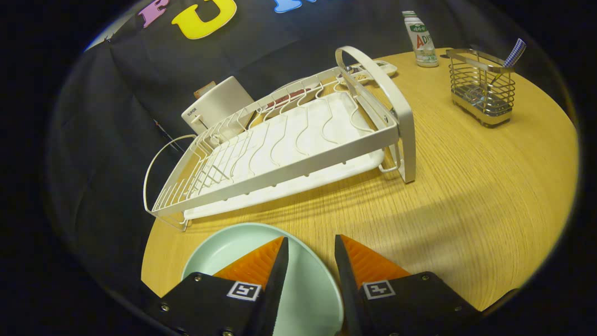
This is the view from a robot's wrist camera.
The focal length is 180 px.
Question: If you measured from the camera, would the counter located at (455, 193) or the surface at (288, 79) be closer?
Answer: The counter located at (455, 193).

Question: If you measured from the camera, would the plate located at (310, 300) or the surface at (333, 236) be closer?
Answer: The plate located at (310, 300).

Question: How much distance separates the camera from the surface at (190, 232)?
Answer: 27.6 centimetres.

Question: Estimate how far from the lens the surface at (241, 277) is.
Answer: 8.0 centimetres.

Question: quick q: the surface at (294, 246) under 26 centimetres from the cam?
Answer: Yes.

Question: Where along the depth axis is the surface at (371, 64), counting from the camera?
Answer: 12.7 centimetres.

